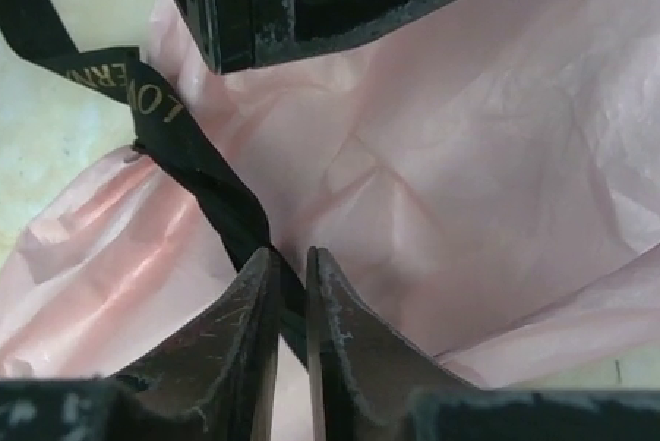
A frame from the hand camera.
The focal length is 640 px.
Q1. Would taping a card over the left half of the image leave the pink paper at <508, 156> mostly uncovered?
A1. yes

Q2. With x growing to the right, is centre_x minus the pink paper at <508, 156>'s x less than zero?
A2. yes

